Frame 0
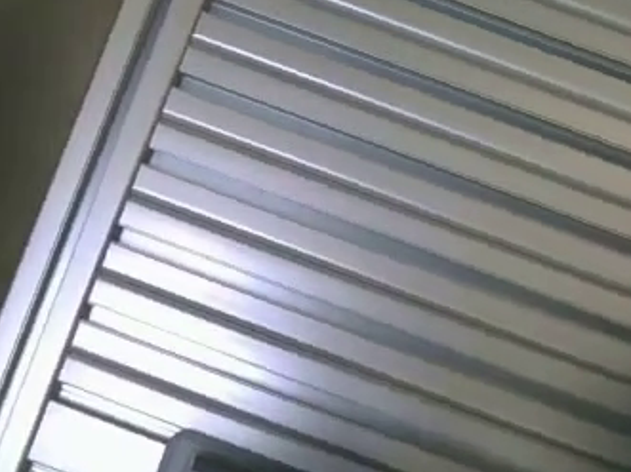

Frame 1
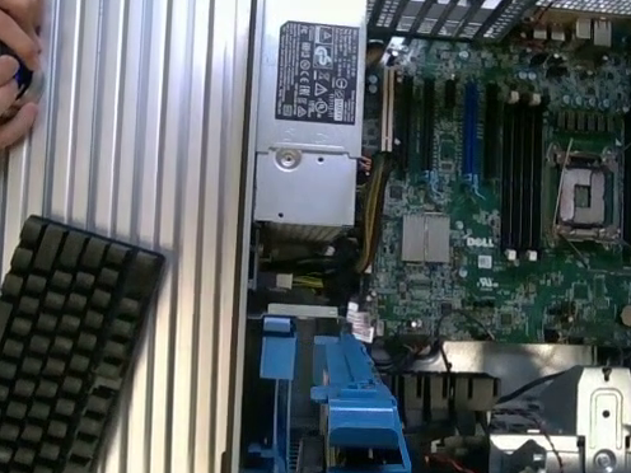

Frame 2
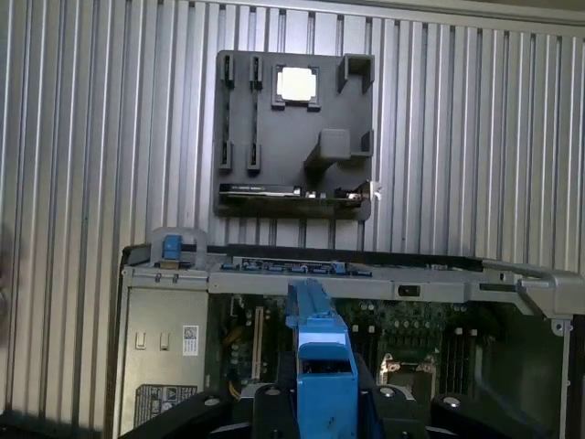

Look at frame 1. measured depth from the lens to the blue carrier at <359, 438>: 11 centimetres
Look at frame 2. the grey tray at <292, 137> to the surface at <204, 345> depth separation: 16 centimetres
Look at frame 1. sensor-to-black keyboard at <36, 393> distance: 42 centimetres
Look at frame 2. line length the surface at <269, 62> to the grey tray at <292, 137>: 10 centimetres
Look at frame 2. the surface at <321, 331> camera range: 12 centimetres
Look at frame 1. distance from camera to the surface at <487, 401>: 39 centimetres
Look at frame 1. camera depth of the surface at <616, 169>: 49 centimetres
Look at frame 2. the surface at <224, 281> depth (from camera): 30 centimetres
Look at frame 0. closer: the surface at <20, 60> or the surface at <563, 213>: The surface at <563, 213>
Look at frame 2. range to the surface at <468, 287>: 33 centimetres
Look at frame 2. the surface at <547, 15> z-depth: 51 centimetres
